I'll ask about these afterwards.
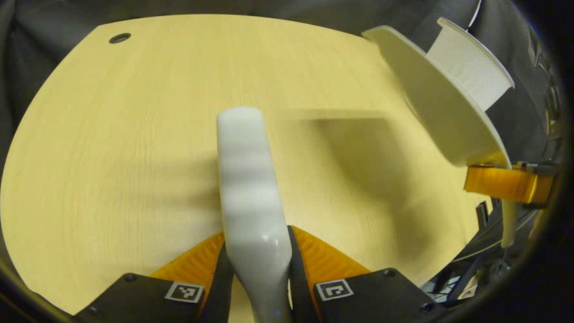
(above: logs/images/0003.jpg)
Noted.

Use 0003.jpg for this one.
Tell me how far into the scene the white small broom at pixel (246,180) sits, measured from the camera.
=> 12.0 cm
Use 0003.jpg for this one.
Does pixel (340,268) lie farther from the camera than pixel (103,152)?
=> no
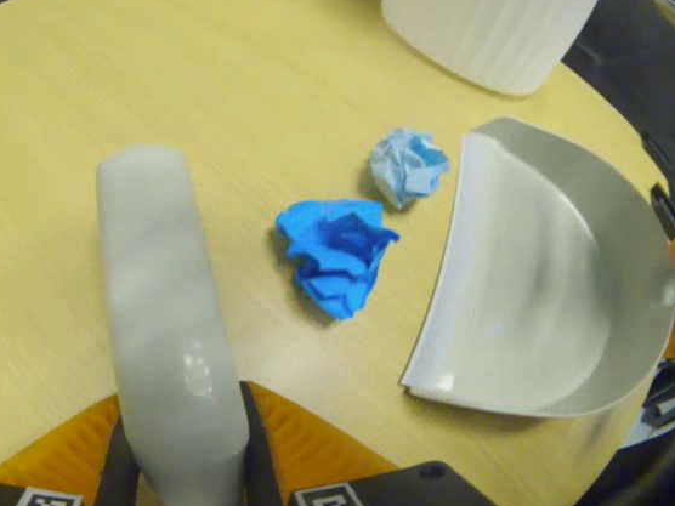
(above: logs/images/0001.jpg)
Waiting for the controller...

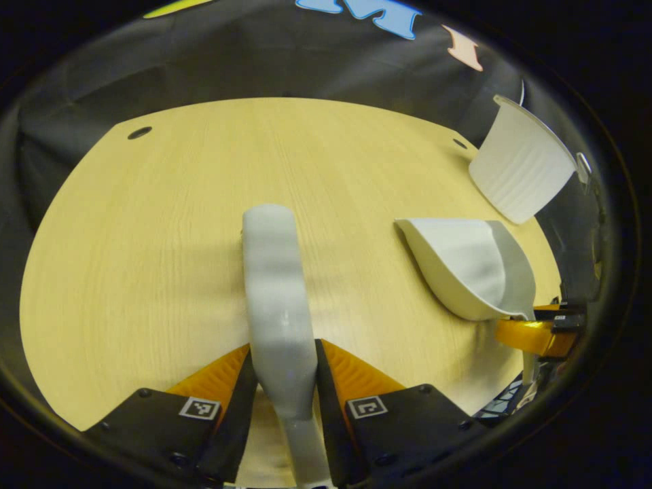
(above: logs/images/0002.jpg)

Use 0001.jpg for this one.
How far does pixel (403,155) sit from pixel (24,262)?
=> 21.7 cm
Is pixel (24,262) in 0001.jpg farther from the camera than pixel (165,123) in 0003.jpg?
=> no
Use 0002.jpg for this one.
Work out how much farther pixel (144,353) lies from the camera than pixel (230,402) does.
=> 3.9 cm
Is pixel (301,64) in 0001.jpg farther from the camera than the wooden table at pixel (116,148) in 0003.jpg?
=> yes
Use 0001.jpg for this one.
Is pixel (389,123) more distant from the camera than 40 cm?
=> no
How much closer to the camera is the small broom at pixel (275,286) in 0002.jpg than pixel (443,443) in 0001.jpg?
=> 5.3 cm
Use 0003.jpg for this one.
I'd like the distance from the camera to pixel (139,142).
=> 18.4 cm
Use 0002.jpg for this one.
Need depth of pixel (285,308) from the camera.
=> 12.4 cm
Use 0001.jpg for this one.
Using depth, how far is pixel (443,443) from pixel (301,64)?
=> 31.1 cm
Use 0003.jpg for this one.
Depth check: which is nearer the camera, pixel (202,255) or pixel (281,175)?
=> pixel (202,255)
